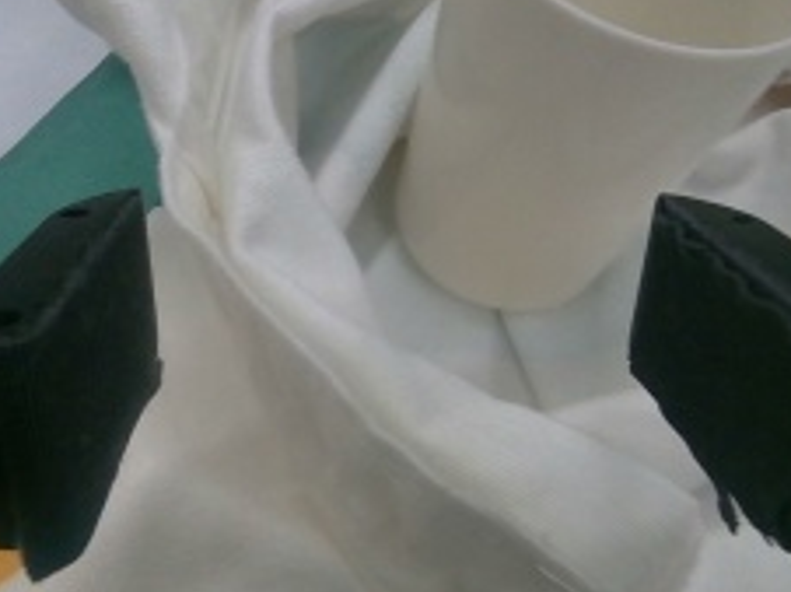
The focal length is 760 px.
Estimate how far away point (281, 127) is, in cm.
13.7
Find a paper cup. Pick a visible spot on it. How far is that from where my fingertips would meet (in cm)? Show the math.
Where the fingertips would meet: pixel (380, 282), depth ~ 10.8 cm
Paper cup: pixel (621, 89), depth ~ 13.5 cm
Ahead = object depth - fingertip depth = 13.5 - 10.8 = 2.7 cm
Right of the fingertips ~ 4.4 cm
Down from the fingertips ~ -3.6 cm
Total distance = sqrt(ahead**2 + right**2 + down**2) = sqrt(2.7**2 + 4.4**2 + (-3.6)**2) = 6.3 cm
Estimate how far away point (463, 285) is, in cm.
21.0
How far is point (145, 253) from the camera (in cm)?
10.5
